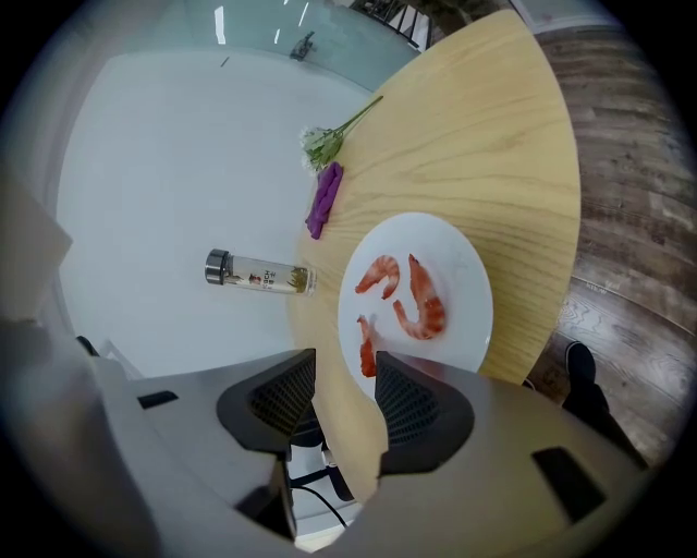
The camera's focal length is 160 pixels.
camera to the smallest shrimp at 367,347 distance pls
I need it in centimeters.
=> 13.8 centimeters
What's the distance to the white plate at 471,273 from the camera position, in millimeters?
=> 77 millimeters
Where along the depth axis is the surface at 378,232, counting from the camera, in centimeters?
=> 14.9 centimeters
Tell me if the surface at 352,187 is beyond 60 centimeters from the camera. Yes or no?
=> no
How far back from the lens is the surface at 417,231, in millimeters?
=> 112 millimeters
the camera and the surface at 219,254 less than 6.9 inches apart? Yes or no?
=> no
